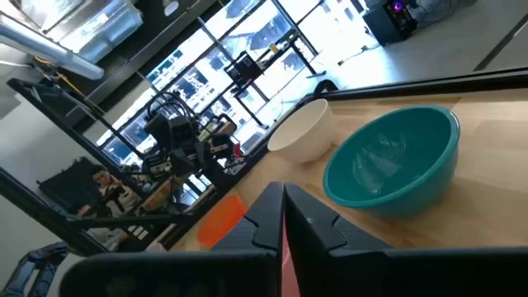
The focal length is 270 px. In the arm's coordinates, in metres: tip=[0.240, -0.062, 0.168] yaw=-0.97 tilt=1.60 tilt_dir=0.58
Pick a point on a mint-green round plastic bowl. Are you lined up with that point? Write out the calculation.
Mint-green round plastic bowl: at (389, 172)
Spot straight below the gripper: below the image
Offset right in the image: about 0.059 m
Offset up in the image: about 0.218 m
Image right, in the arm's axes = (cos(yaw), sin(yaw)) = (cos(-0.97), sin(-0.97)) = (0.565, -0.825)
Image up, in the arm's axes = (-sin(yaw), cos(yaw)) = (0.825, 0.565)
Move = offset right * image right + offset up * image up = 0.059 * (0.565, -0.825) + 0.218 * (0.825, 0.565) = (0.213, 0.074) m
Goal = tip + move = (0.240, -0.062) + (0.213, 0.074) = (0.453, 0.012) m
Length of the move = sqrt(0.213^2 + 0.074^2) = 0.225 m
Lined up (within 0.02 m)? 0.225 >= 0.02, so no
